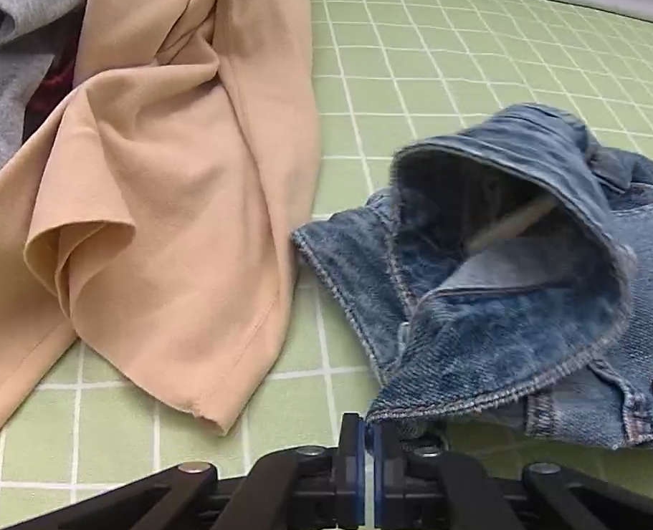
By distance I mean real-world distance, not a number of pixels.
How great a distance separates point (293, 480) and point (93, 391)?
0.16 metres

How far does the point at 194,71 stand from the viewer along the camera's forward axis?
0.29 m

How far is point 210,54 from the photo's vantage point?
30.4 cm

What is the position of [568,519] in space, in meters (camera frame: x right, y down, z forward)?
(0.036, 0.038, 0.068)

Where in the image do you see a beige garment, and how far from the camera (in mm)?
(167,182), 252 mm

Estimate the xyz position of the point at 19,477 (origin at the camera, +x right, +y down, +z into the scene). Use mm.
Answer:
(-135, 89, 193)

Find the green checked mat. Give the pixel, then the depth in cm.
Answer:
[475, 67], 40.9 cm

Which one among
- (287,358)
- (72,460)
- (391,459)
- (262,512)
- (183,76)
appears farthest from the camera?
(183,76)

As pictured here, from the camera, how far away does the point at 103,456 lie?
204 mm

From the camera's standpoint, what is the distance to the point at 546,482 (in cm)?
8.3

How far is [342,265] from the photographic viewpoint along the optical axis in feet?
0.79

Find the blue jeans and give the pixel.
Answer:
[518, 296]

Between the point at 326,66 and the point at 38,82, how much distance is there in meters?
0.22

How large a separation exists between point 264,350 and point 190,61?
0.606 feet

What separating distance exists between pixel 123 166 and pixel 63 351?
91 millimetres

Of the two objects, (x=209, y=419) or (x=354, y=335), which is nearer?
(x=209, y=419)

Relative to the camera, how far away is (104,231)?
212mm

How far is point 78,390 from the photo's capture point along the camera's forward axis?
0.727 feet

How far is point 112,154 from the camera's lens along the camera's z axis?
24.1 cm

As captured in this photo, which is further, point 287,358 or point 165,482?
point 287,358
